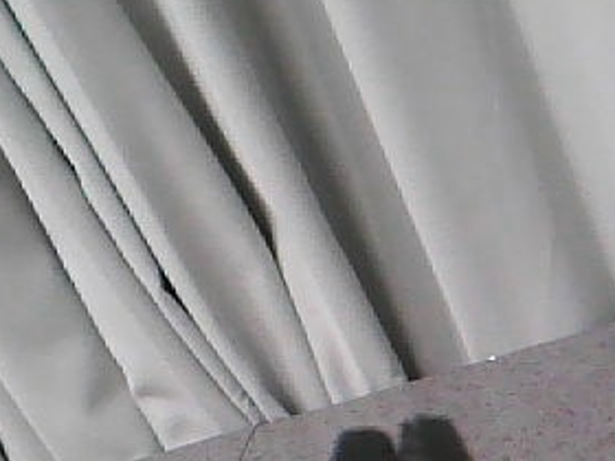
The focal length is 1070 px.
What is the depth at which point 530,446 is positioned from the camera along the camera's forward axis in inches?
24.31

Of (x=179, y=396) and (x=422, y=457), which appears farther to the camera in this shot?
(x=179, y=396)

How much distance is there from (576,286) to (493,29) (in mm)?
186

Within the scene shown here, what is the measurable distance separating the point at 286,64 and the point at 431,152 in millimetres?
116

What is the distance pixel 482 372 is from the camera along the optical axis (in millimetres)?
728

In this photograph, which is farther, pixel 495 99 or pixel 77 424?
pixel 77 424

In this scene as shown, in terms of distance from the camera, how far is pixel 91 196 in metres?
0.75

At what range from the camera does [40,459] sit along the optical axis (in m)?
0.86

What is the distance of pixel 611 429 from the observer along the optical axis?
600 mm

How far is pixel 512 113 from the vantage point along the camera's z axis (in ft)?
2.26

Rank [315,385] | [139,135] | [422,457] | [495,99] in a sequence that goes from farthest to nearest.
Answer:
1. [315,385]
2. [139,135]
3. [495,99]
4. [422,457]

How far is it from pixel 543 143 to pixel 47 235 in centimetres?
37.5

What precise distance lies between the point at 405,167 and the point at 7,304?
0.31 meters

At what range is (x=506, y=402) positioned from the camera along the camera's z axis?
2.223 ft

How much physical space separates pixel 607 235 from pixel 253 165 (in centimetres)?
24.3

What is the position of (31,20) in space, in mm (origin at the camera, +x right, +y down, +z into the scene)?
(-176, -135, 711)

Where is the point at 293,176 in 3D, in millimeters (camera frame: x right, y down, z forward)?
(-9, -36, 725)

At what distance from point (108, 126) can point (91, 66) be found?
0.04 m

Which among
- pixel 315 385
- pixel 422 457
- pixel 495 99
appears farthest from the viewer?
pixel 315 385

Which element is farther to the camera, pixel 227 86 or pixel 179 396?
pixel 179 396

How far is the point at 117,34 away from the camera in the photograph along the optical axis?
2.371ft

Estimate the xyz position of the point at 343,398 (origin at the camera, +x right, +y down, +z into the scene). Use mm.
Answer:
(27, 122, 782)

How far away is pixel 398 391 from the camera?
753mm
